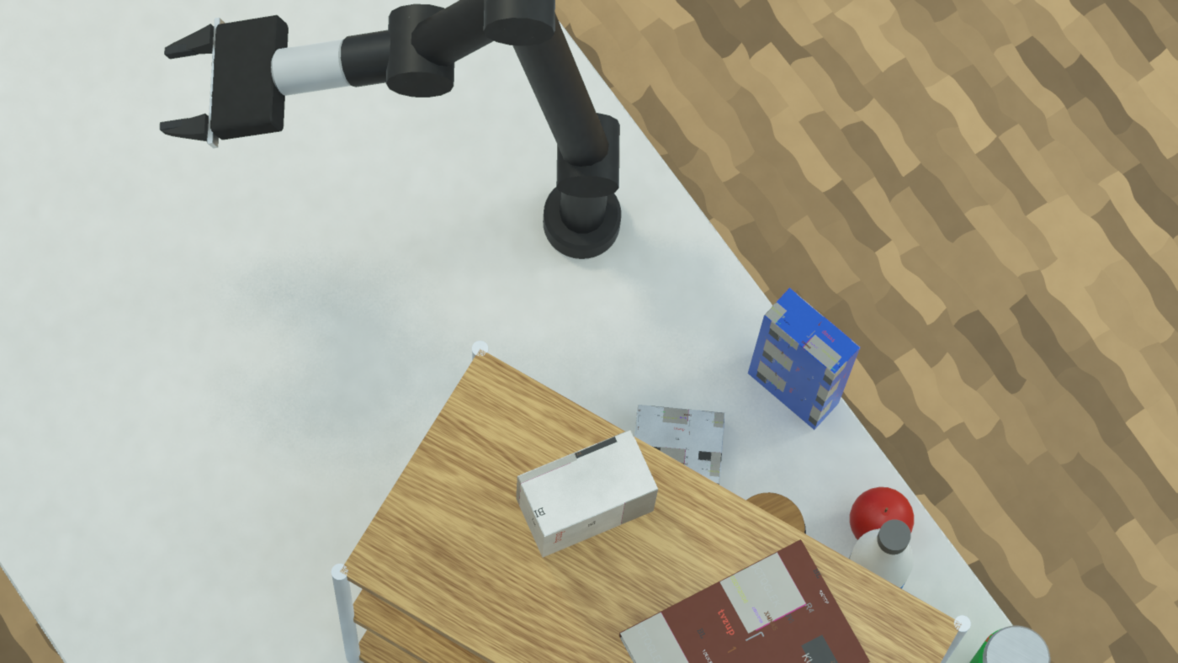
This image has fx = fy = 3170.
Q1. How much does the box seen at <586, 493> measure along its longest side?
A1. 0.1 m

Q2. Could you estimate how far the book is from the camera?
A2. 2.8 m

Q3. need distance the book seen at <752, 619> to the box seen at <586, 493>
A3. 0.2 m

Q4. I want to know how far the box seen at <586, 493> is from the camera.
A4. 2.8 m

